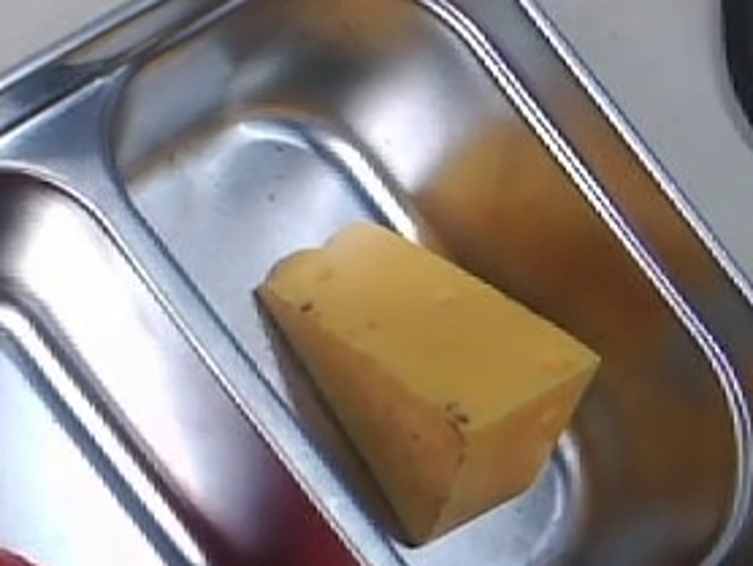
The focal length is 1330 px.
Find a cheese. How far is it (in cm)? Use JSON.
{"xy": [450, 388], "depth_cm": 25.8}
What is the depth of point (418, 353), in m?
0.27
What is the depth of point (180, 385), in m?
0.25
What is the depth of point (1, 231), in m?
0.25
